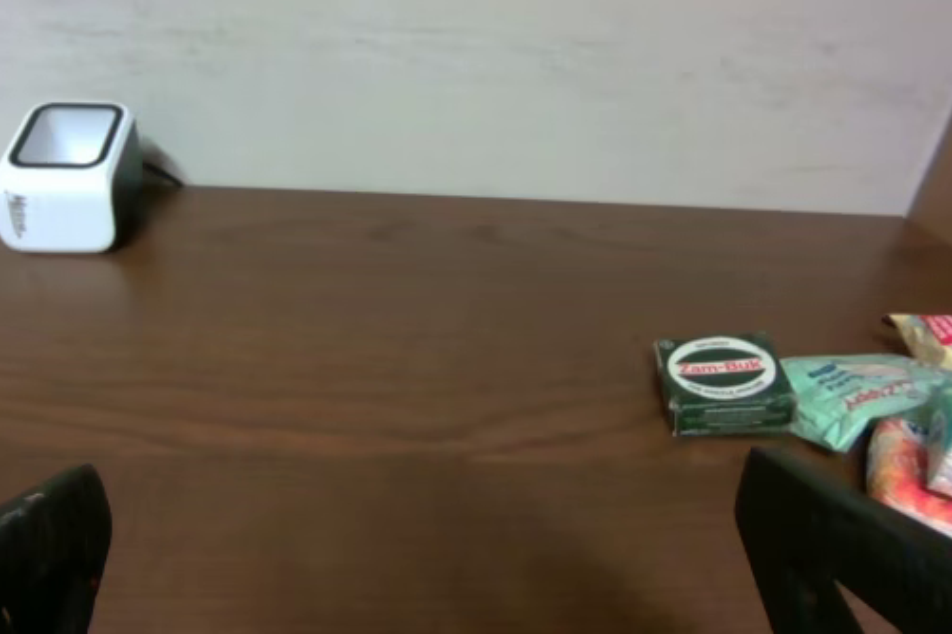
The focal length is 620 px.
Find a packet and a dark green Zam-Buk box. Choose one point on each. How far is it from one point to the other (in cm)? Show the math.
Packet: at (861, 388), depth: about 34.7 cm
Dark green Zam-Buk box: at (730, 397), depth: about 33.8 cm
Offset across the image: about 8.0 cm
Depth offset = 34.7 - 33.8 = 0.9 cm
Total distance = sqrt(offset across the image^2 + depth offset^2) = sqrt(8.0^2 + 0.9^2) = 8.1 cm
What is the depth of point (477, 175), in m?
0.62
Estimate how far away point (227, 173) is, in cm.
60.9
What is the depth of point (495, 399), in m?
0.37
